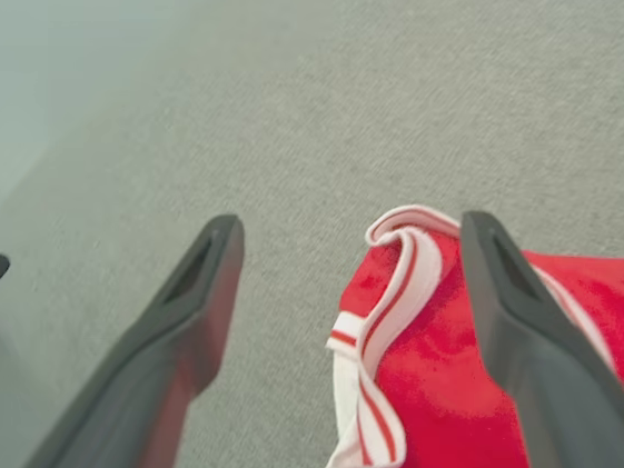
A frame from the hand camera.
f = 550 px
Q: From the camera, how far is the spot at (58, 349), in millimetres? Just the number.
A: 399
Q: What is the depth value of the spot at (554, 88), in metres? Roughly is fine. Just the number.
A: 0.29
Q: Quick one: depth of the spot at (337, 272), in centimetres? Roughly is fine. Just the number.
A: 31
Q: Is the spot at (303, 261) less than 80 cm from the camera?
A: Yes.
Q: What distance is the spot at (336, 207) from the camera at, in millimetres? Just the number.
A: 335
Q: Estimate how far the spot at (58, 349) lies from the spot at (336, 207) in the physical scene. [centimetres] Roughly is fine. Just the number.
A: 23
